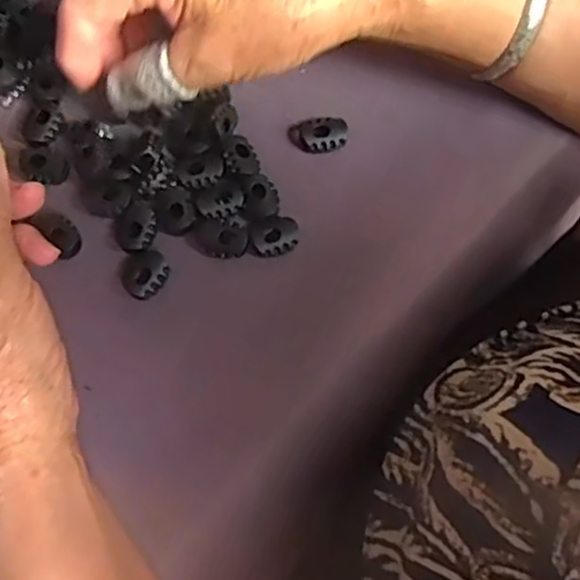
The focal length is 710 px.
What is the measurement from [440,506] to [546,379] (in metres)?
0.068

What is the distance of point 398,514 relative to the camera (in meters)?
0.325

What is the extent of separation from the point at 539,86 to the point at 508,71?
0.61 inches

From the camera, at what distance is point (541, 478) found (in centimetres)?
27.8

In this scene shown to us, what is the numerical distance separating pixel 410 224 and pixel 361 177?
3.2 centimetres

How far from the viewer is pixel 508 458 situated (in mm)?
287

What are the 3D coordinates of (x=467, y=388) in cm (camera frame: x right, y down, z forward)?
(8.1, 4.5, 33.1)

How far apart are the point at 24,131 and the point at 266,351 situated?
0.516 ft

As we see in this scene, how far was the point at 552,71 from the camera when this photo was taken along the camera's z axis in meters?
0.299

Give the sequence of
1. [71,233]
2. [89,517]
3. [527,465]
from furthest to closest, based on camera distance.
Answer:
[71,233] → [527,465] → [89,517]

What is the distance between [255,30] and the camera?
0.271 m

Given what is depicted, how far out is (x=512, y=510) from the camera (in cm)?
27.7

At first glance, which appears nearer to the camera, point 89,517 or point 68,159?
point 89,517

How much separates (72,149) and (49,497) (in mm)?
166

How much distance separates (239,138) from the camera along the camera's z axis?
332mm

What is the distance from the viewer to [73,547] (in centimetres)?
24.9

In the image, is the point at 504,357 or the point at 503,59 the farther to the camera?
the point at 504,357

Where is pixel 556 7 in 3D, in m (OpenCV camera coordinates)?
(0.108, -0.114, 0.285)

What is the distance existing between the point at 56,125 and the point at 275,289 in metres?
0.133

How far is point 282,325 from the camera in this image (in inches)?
12.41

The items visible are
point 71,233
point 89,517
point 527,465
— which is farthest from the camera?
point 71,233

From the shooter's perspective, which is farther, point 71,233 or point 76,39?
point 71,233

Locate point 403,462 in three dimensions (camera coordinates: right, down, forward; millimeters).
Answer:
(52, 79, 332)
